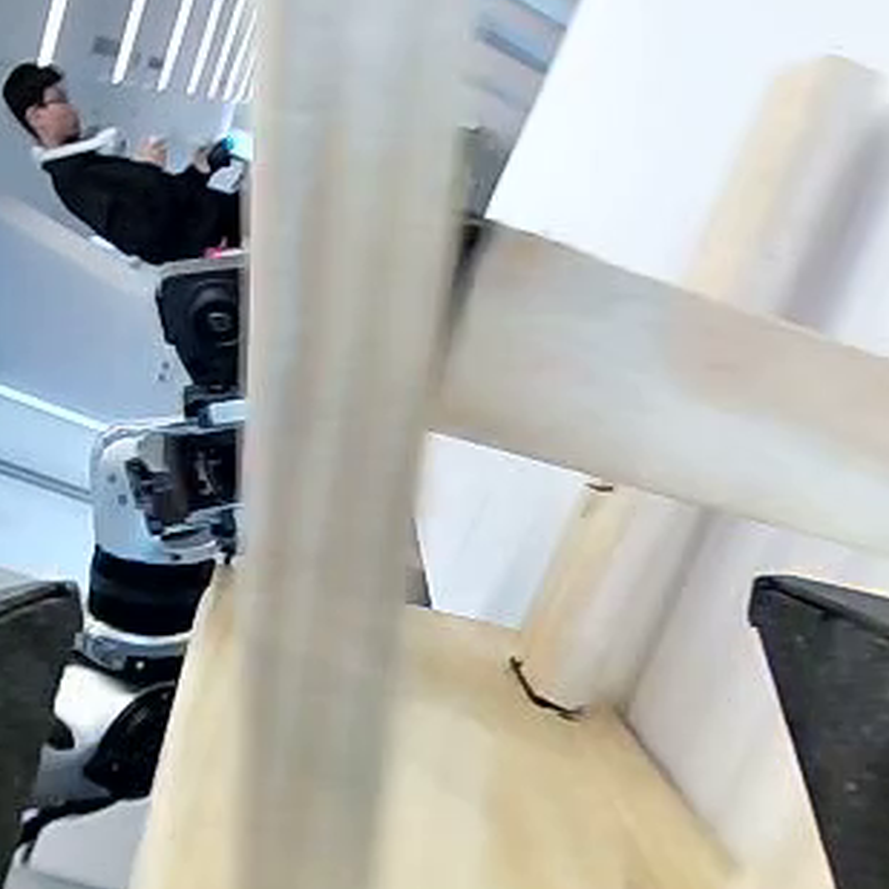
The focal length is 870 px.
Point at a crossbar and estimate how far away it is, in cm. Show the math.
Location: (789, 430)
Edge pixels: (794, 527), (855, 348)
Size in pixels = sqrt((855 - 794)^2 + (527 - 348)^2) = 189 px
Physical size: about 2.7 cm
Depth = focal length * physical size / size in pixels = 870 * 2.7 / 189 = 12.4 cm
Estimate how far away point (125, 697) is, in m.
0.35
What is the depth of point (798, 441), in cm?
12.8
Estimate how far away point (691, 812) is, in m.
0.26
